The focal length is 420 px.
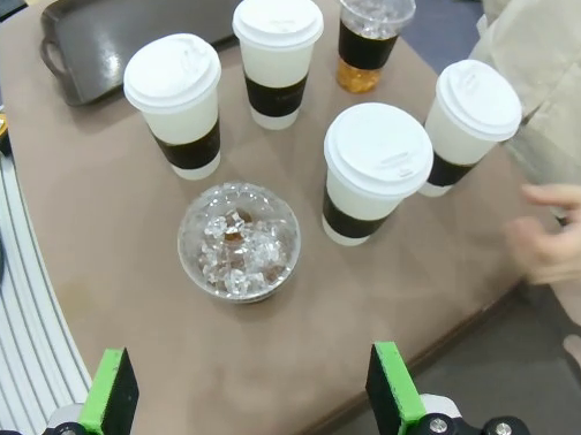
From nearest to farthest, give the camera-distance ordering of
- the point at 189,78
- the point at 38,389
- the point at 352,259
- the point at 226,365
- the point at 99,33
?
1. the point at 189,78
2. the point at 226,365
3. the point at 352,259
4. the point at 38,389
5. the point at 99,33

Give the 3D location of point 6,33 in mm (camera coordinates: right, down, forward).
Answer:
(-526, -342, 592)

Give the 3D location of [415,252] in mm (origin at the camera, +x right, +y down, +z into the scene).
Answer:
(144, 40, 466)

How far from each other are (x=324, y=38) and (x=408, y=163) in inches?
14.56

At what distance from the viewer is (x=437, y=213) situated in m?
0.49

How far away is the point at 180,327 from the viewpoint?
1.382ft

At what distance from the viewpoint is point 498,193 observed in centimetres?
50.4

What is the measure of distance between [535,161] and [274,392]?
499mm

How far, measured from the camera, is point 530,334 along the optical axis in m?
0.43

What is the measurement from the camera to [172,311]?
0.43 m

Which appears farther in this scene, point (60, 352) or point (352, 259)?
point (60, 352)

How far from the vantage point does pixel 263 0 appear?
14.80 inches

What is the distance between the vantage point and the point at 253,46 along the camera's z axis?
374 mm

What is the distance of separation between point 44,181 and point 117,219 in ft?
0.42

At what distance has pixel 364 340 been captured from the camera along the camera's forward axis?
424 mm

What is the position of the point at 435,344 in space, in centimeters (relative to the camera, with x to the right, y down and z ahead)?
(15.8, 13.9, 42.4)

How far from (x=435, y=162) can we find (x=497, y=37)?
0.28 m

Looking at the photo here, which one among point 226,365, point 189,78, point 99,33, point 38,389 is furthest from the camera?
point 99,33

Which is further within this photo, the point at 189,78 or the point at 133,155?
the point at 133,155

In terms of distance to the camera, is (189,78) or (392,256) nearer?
(189,78)

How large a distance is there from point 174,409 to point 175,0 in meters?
0.61

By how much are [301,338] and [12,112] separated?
53.1 centimetres

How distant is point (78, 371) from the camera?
0.52m
